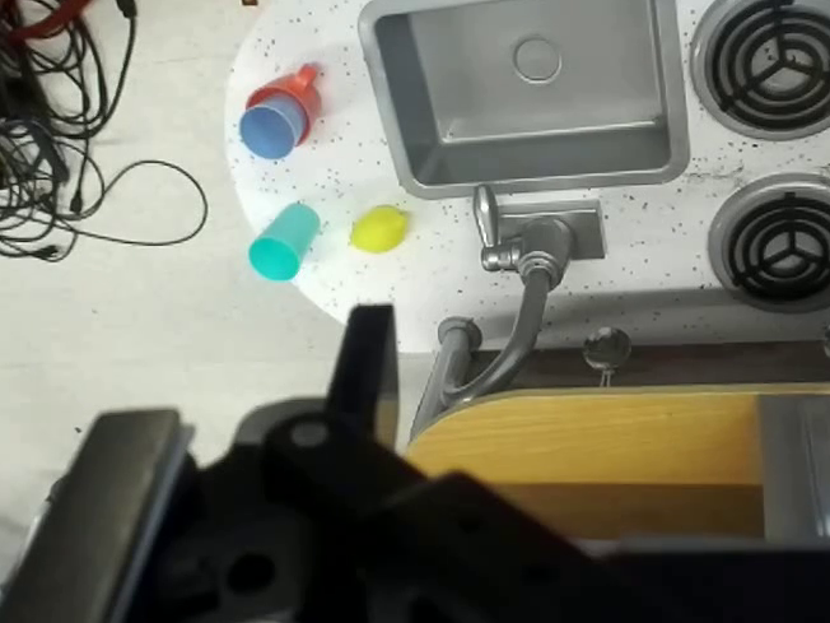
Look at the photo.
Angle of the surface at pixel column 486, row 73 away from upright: 88 degrees
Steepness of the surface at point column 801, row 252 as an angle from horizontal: 3 degrees
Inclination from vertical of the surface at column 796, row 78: 86 degrees
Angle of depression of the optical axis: 50 degrees
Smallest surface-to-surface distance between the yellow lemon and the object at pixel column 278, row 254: 0.04 metres
